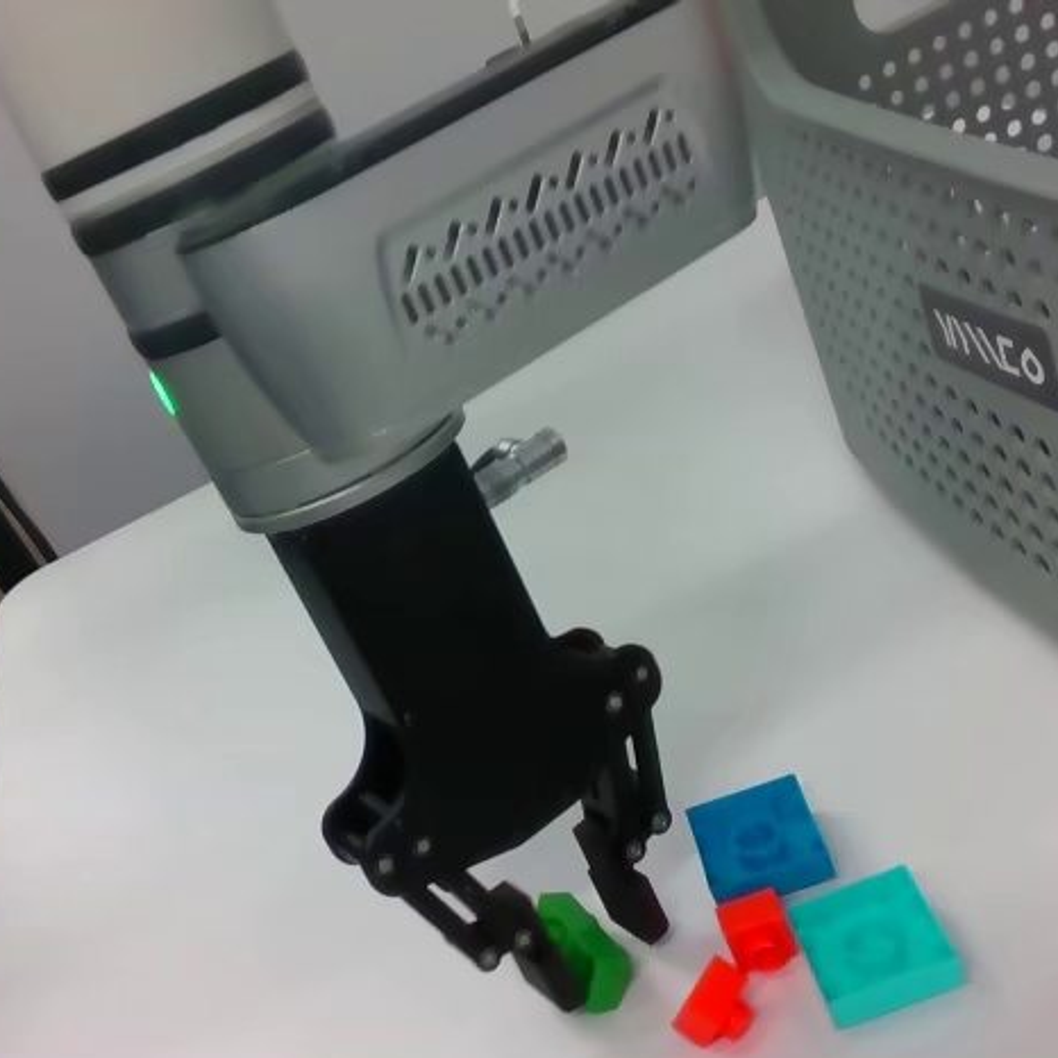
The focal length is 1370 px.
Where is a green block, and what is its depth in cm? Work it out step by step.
Pixel: (593, 954)
Edges: (564, 895), (618, 1005)
Size in the image = √((618 − 564)² + (1005 − 895)²) = 123 px
Real size ≈ 3.1 cm
Distance = focal length × real size ÷ size in the image = 1370 × 3.1 ÷ 123 = 34.5 cm
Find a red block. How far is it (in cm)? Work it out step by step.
Pixel: (754, 925)
Edges: (729, 944), (787, 923)
Size in the image = √((787 − 729)² + (944 − 923)²) = 62 px
Real size ≈ 1.5 cm
Distance = focal length × real size ÷ size in the image = 1370 × 1.5 ÷ 62 = 33.1 cm
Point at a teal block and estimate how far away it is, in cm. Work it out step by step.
Pixel: (882, 954)
Edges: (813, 971), (937, 922)
Size in the image = √((937 − 813)² + (971 − 922)²) = 133 px
Real size ≈ 3.1 cm
Distance = focal length × real size ÷ size in the image = 1370 × 3.1 ÷ 133 = 31.9 cm
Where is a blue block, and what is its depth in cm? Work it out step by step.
Pixel: (761, 841)
Edges: (704, 863), (816, 825)
Size in the image = √((816 − 704)² + (863 − 825)²) = 118 px
Real size ≈ 3.1 cm
Distance = focal length × real size ÷ size in the image = 1370 × 3.1 ÷ 118 = 36.0 cm
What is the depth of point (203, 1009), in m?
0.415
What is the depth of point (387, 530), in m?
0.273
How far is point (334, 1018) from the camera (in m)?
0.390
